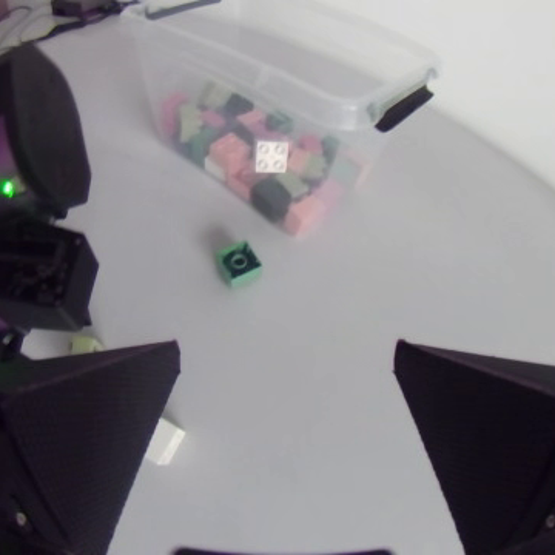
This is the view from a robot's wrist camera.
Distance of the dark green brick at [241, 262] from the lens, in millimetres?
312 mm.

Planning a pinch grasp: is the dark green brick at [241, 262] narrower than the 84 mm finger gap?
Yes.

